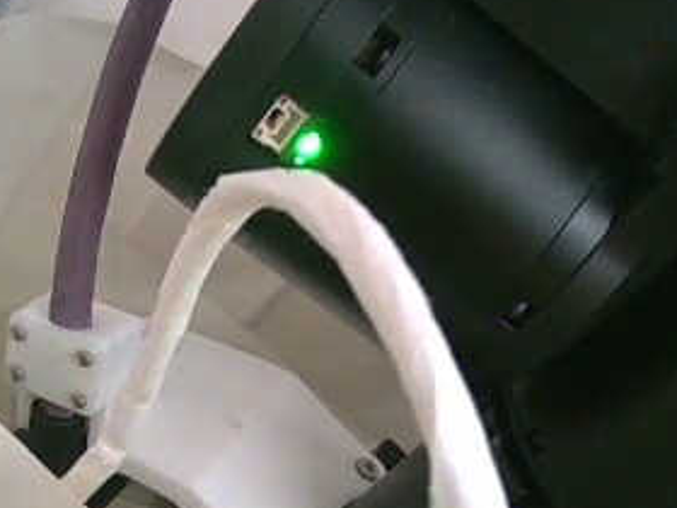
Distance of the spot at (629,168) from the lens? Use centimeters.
around 12.3 centimeters
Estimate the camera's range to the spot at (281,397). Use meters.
around 0.207 meters
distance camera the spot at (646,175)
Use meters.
around 0.123 meters
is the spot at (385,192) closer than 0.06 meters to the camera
no
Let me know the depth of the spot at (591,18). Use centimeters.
around 11.5 centimeters
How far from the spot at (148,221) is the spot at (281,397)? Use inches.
around 2.3 inches
